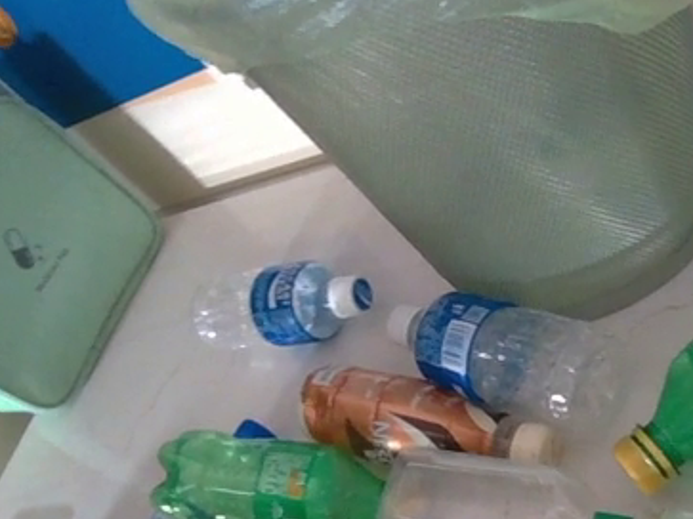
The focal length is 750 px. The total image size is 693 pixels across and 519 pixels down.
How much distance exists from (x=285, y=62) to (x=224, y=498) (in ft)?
0.83

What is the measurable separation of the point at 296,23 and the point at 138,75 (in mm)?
531

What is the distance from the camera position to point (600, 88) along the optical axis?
34.7cm

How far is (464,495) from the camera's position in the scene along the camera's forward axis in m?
0.38

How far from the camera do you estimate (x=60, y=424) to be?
0.76 m

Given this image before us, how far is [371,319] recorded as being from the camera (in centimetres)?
58.9

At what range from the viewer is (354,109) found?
0.36m

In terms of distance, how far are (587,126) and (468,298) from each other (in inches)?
5.47

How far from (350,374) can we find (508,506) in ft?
0.48

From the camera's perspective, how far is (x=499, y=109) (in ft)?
1.12

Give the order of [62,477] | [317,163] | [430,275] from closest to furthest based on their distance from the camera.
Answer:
[430,275] < [62,477] < [317,163]

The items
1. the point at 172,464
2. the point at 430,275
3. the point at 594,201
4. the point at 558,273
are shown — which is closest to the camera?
the point at 594,201

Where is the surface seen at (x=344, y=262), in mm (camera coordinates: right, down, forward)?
(0, 3, 658)

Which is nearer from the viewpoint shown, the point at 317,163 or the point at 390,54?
the point at 390,54

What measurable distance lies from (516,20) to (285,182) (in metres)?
0.52

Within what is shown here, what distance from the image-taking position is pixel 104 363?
0.79 m

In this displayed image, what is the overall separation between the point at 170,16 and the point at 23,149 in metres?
0.46

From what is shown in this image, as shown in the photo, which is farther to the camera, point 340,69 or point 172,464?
point 172,464

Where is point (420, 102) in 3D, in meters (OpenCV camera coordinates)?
(0.034, -0.071, 0.342)

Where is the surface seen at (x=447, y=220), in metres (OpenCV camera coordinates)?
(0.057, -0.022, 0.417)

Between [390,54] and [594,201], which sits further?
[594,201]

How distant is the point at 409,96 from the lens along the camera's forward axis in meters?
0.34

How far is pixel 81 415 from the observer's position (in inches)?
29.57
